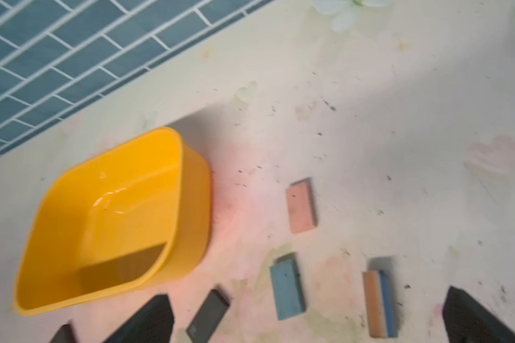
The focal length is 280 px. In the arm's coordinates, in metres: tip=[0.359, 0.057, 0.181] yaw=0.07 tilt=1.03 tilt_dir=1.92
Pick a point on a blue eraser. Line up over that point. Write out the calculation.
Blue eraser: at (287, 291)
Where the gripper would land: (385, 306)
Offset right in the picture ≈ -0.087 m
Offset up in the picture ≈ 0.010 m
Picture right, in the arm's axes = (cos(yaw), sin(yaw)) = (cos(0.07), sin(0.07)) = (0.998, 0.070)
Picture up, in the arm's axes = (-sin(yaw), cos(yaw)) = (-0.070, 0.998)
Move = offset right × picture right + offset up × picture up = -0.087 × (0.998, 0.070) + 0.010 × (-0.070, 0.998) = (-0.088, 0.004) m
Goal = tip + move = (0.359, 0.057) + (-0.088, 0.004) = (0.271, 0.061) m
Length of the move = √((-0.088)² + 0.004²) = 0.088 m
Lined up before moving (within 0.02 m)? 0.088 ≥ 0.02, so no
